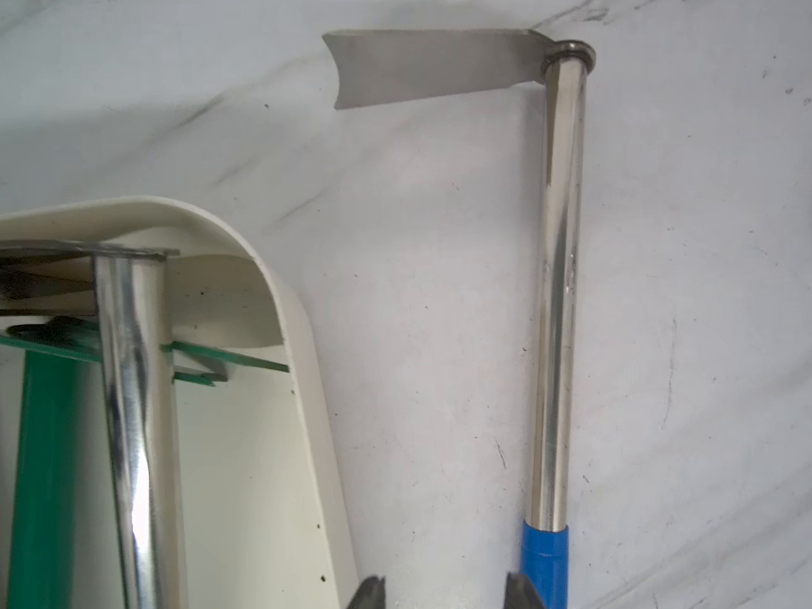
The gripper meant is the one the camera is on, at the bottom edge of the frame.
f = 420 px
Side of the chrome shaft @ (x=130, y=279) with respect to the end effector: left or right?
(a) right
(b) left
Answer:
b
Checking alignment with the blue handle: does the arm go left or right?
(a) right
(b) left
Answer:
a
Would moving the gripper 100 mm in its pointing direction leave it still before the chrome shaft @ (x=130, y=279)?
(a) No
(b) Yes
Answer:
a
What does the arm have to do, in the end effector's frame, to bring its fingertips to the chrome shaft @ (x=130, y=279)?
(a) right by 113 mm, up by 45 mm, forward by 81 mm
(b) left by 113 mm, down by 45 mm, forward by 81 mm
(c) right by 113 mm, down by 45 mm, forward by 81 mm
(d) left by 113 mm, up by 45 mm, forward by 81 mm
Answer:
d
